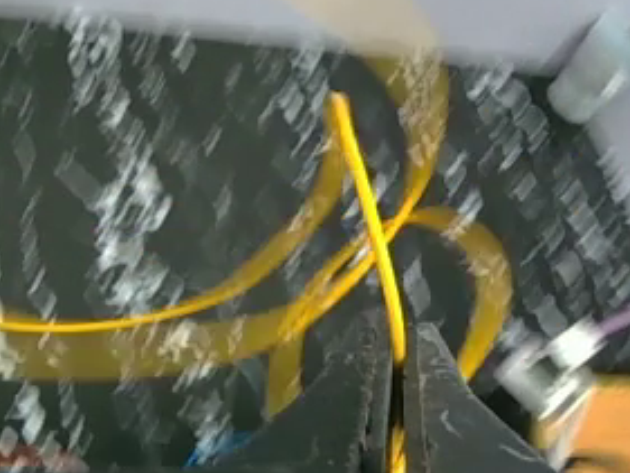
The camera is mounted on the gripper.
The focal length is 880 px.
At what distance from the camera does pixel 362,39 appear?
93.0 centimetres

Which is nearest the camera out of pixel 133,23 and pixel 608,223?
pixel 133,23

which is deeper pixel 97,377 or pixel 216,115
pixel 216,115

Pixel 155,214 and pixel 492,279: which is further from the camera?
pixel 492,279

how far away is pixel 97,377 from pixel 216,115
27.7 centimetres

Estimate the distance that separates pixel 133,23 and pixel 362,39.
24.3 centimetres

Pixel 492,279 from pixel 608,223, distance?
21.2 centimetres

